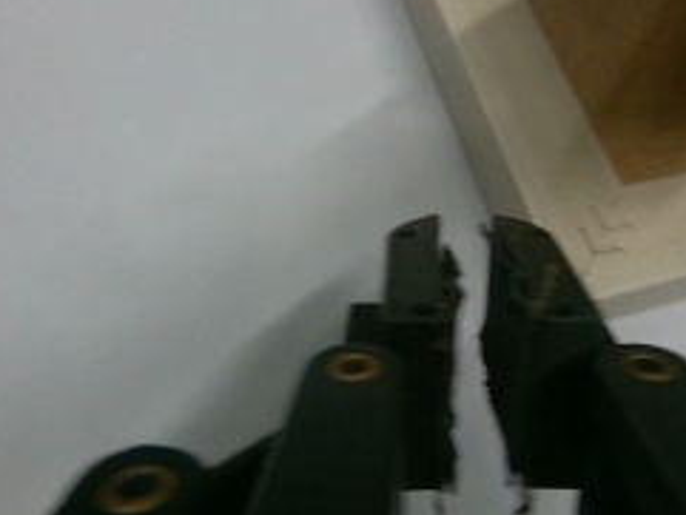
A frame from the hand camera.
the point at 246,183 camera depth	147 mm
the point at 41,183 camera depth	146 mm
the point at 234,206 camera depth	144 mm
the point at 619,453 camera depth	62 mm
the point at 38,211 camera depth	143 mm
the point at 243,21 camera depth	169 mm
